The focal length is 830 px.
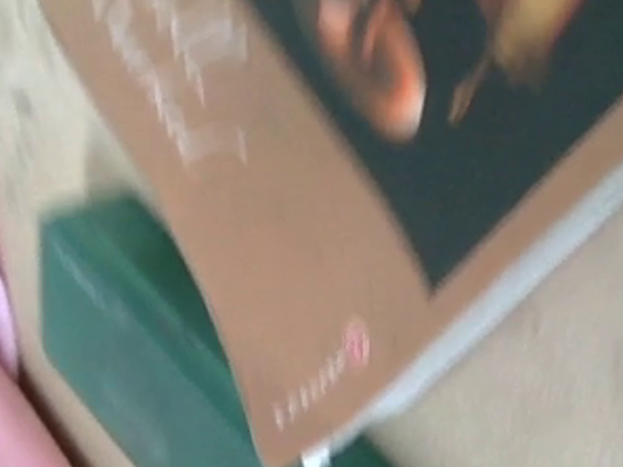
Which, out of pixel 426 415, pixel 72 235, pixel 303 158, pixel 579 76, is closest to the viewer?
pixel 579 76

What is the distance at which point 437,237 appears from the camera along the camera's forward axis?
0.437ft

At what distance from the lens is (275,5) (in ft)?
0.500

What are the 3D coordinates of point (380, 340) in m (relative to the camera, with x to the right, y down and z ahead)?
(0.013, 0.020, 0.150)

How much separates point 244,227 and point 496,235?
0.069 m

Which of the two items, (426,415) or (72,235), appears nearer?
(426,415)

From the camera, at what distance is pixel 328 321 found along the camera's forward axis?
0.528ft

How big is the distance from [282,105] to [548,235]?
0.201 feet

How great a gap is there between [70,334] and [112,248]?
41 millimetres

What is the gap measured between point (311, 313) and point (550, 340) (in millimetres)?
47

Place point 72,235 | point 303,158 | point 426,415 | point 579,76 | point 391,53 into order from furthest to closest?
point 72,235
point 426,415
point 303,158
point 391,53
point 579,76

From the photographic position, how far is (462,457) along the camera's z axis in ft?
0.597

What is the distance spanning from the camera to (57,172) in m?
0.292

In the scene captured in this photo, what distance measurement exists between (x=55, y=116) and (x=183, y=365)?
4.17 inches

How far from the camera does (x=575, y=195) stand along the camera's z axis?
0.112 m

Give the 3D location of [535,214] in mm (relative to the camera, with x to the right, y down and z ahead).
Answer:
(32, -3, 117)

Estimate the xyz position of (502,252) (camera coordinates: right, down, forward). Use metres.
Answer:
(0.029, 0.003, 0.124)

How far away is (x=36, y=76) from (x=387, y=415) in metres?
0.162

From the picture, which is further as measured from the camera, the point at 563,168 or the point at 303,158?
the point at 303,158

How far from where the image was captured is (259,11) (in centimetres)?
15.6

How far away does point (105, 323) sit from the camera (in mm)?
240

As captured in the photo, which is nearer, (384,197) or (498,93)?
(498,93)

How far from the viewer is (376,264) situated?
0.146 metres
